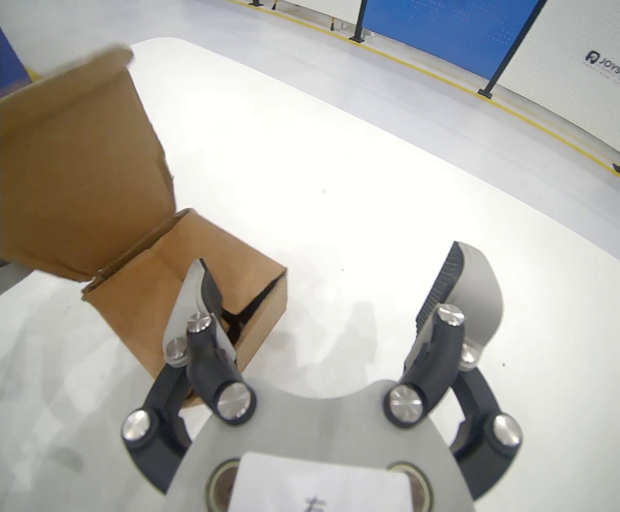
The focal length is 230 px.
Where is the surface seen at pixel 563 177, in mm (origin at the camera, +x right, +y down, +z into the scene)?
(1886, -486, 1639)

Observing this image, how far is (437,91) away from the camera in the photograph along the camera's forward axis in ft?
6.77

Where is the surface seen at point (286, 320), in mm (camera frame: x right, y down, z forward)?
(-23, 67, 201)

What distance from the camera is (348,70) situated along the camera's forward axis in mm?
2050

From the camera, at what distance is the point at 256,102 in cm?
37.2

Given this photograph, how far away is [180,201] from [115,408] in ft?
0.63

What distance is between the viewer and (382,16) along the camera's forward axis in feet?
7.36

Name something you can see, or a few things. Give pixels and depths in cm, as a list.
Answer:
- carton (141, 296): 12.4 cm

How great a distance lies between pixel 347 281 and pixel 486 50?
286.5 cm

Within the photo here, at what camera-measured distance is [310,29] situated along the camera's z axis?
2.53 metres

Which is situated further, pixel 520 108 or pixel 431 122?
pixel 520 108

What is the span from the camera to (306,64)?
2002 mm

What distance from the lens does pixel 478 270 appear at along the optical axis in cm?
8.0

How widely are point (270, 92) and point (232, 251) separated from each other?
368mm

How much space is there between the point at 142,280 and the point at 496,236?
37.6 cm

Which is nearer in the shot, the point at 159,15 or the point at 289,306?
the point at 289,306

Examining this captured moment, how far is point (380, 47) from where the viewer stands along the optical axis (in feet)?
8.11
